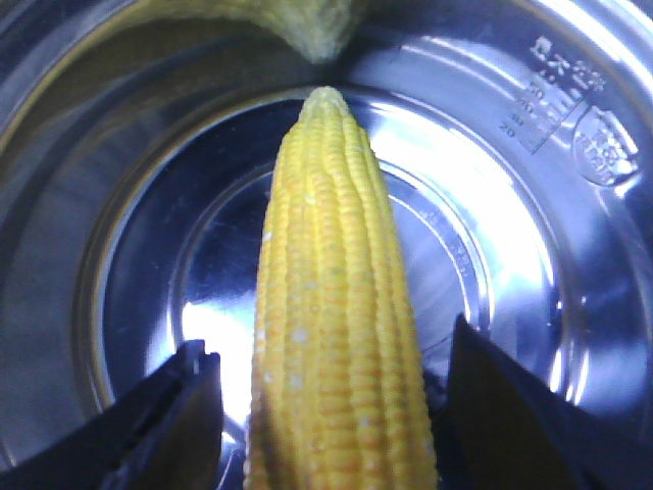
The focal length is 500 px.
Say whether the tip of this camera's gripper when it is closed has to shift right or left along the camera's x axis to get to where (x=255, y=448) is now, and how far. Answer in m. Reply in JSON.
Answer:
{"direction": "left", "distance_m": 0.018}

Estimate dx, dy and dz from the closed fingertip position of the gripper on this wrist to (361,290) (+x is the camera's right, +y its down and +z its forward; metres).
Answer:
(0.006, -0.018, 0.006)

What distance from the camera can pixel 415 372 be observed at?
120 millimetres

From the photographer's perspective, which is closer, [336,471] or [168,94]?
[336,471]

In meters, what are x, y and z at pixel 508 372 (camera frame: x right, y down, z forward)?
(0.033, 0.025, 0.091)

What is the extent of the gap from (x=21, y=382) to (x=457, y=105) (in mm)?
184

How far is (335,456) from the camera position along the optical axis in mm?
103

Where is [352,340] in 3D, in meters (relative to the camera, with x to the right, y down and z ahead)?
(0.007, 0.024, 0.114)

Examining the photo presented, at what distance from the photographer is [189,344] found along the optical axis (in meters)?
0.108

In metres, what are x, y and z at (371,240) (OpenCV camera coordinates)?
(0.013, 0.002, 0.132)

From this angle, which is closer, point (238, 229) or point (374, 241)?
point (374, 241)

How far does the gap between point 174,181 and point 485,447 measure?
0.517 ft

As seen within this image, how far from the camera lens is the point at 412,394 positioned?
115 millimetres

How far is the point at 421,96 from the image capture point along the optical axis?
0.209m

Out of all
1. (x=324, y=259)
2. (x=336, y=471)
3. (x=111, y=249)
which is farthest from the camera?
(x=111, y=249)

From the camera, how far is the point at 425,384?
0.197 metres

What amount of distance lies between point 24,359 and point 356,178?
0.119 m

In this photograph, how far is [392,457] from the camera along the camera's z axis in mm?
104

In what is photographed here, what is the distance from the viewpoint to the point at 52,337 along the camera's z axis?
0.565 ft

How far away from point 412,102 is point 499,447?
6.13 inches

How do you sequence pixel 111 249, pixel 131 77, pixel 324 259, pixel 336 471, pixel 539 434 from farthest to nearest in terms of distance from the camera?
pixel 111 249 → pixel 131 77 → pixel 324 259 → pixel 336 471 → pixel 539 434

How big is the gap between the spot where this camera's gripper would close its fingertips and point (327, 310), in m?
0.014

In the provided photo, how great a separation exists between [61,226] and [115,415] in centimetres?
11.4

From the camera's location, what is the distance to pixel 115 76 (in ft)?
0.554

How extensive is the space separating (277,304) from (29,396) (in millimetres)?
92

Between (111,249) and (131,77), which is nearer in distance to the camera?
(131,77)

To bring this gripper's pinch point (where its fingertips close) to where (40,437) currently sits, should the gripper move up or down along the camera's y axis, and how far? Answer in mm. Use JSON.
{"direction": "down", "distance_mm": 31}
